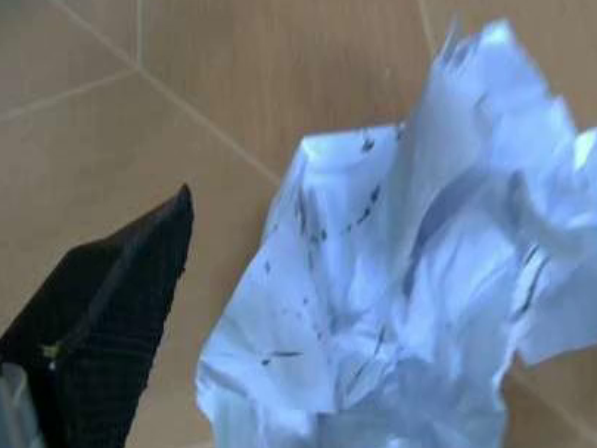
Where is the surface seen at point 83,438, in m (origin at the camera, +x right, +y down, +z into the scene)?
(-0.033, 0.025, 0.077)

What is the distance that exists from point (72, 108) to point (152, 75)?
4.7 centimetres

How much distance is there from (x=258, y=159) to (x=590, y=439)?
0.522 feet

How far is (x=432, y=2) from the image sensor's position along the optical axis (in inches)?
8.56

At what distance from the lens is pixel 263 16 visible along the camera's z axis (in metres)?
0.244

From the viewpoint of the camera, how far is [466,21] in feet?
0.690

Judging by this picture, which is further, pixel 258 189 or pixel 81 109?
pixel 81 109

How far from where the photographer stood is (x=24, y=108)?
276 millimetres

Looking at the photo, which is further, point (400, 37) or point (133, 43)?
point (133, 43)

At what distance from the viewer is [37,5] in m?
0.295

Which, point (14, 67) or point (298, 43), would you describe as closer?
point (298, 43)

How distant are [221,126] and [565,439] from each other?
17.8 centimetres

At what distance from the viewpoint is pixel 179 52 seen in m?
0.254

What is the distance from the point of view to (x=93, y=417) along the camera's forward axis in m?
0.079

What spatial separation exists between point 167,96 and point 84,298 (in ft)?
0.586

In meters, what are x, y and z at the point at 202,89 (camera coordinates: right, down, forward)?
(-0.048, -0.051, 0.244)

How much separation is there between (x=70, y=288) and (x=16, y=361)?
0.047 feet

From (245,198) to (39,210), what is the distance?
4.47 inches

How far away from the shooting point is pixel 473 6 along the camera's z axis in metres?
0.211

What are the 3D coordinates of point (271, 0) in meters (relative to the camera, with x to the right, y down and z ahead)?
(-0.014, -0.087, 0.245)

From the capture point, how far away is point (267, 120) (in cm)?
22.8
